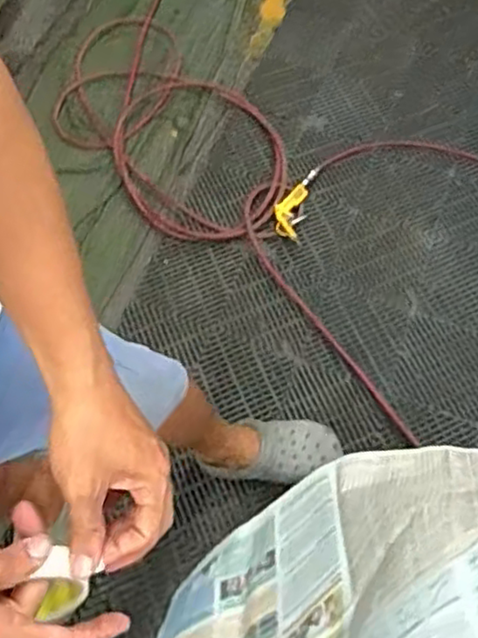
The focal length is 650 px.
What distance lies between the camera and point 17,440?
719mm

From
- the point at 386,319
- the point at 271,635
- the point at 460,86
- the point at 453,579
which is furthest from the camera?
the point at 460,86

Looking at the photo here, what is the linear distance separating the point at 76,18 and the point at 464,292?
52.01 inches

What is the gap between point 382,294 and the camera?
4.900 feet

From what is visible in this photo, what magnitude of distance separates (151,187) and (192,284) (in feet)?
0.933

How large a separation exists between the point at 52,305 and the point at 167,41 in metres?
1.540

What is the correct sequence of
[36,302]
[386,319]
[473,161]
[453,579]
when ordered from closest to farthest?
[36,302], [453,579], [386,319], [473,161]

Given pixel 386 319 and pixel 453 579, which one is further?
pixel 386 319

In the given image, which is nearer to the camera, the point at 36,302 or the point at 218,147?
the point at 36,302

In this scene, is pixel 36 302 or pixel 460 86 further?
pixel 460 86

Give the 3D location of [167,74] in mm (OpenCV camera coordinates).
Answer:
(-202, -695, 1763)

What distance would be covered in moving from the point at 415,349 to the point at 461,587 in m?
0.932

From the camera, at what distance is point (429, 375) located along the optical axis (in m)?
1.419

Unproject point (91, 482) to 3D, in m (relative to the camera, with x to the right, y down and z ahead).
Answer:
(-0.101, 0.109, 0.492)

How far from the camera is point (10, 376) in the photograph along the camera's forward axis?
68.8 cm

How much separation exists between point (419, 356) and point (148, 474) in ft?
3.396

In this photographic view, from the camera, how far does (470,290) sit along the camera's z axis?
150.4cm

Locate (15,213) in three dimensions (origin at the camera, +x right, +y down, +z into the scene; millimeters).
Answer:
(-146, -73, 434)

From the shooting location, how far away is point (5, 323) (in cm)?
66.3

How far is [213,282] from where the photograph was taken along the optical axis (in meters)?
1.524

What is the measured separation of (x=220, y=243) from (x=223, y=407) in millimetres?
379

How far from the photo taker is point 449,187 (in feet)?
5.277

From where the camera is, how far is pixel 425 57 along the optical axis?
6.133 feet
